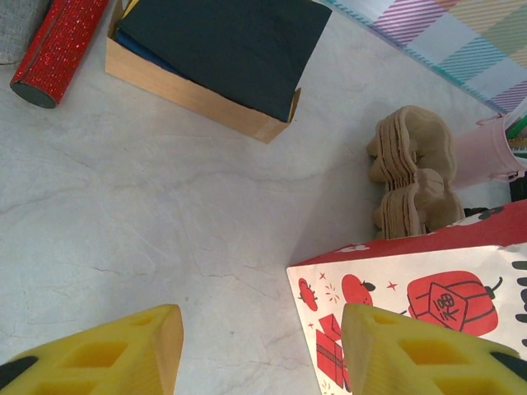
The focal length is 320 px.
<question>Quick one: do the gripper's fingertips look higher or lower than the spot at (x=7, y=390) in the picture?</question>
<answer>higher</answer>
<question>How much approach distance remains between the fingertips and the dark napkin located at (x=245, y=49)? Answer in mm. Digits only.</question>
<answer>361</answer>
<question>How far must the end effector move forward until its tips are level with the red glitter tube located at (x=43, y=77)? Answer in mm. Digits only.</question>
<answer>237</answer>
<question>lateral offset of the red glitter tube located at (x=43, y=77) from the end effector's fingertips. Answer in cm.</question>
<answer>19.3 to the left</answer>
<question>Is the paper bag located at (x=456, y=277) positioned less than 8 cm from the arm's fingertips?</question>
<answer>no</answer>
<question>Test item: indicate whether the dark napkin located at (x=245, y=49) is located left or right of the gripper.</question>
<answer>left</answer>
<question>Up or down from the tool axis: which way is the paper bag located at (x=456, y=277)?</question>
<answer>down</answer>
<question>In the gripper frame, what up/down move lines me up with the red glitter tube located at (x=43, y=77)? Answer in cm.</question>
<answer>4.4 up</answer>
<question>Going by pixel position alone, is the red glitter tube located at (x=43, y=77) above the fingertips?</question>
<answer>yes</answer>
